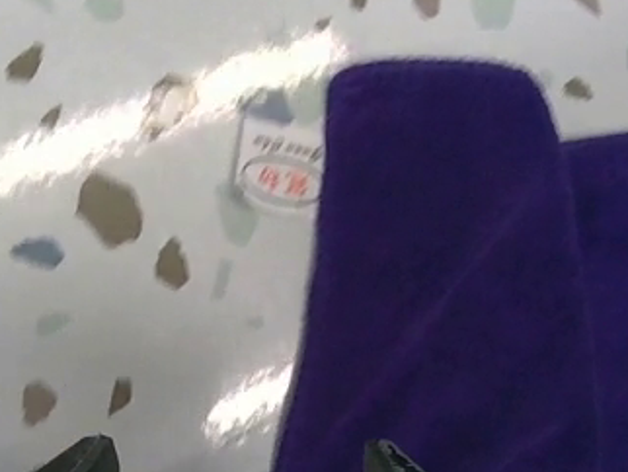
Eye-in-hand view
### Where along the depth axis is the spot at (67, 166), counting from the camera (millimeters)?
189 mm from the camera.

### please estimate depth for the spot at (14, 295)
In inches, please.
7.2 in from the camera.

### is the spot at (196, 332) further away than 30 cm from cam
No.

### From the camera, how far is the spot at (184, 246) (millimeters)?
Roughly 199 mm from the viewpoint.

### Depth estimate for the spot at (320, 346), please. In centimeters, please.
About 21.0 cm from the camera.

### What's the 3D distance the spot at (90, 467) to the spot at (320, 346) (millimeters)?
They're about 98 mm apart.

